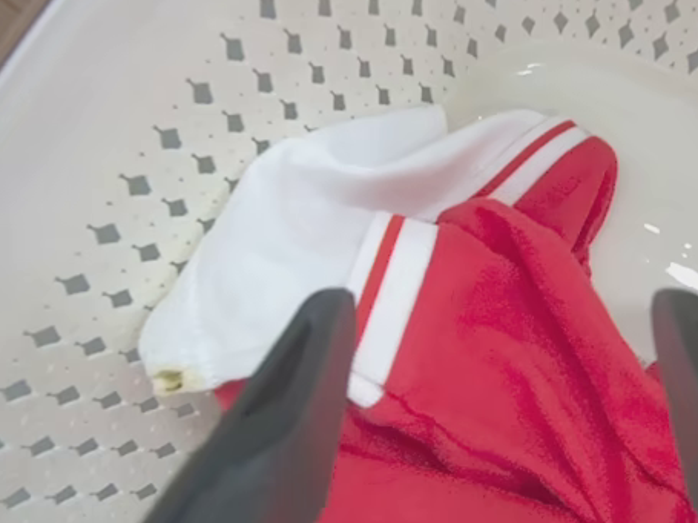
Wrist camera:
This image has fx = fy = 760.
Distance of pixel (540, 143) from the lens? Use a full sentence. The distance from the camera to pixel (540, 143) is 22.5 centimetres.
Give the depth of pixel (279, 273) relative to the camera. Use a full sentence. The z-distance from the camera to pixel (279, 273) is 19.0 centimetres.
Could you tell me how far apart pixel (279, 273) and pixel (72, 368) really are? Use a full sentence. The direct distance between pixel (279, 273) and pixel (72, 368) works out to 4.8 centimetres.
